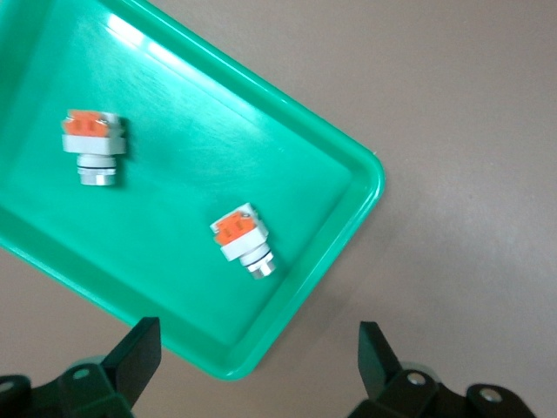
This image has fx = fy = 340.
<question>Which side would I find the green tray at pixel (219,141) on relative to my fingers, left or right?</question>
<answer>Left.</answer>
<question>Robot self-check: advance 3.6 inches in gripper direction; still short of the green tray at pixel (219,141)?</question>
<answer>Yep.</answer>
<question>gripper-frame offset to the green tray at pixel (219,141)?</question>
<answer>Left: 1.7 inches; up: 4.4 inches; forward: 5.7 inches.</answer>
